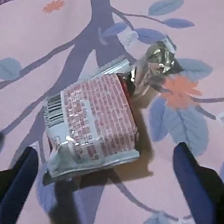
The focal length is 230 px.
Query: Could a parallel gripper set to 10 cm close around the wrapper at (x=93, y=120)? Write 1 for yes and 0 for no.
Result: 1
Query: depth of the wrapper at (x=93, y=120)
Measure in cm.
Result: 11.8 cm.
